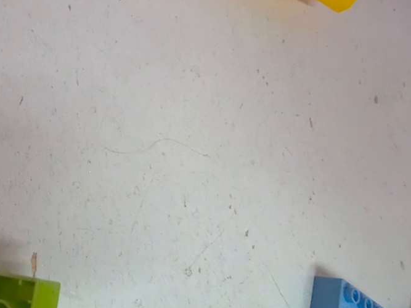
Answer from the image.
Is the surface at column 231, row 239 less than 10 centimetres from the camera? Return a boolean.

False

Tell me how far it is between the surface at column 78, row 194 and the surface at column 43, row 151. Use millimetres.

Approx. 27 millimetres

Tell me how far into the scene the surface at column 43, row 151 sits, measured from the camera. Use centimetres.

Approx. 18.7 centimetres

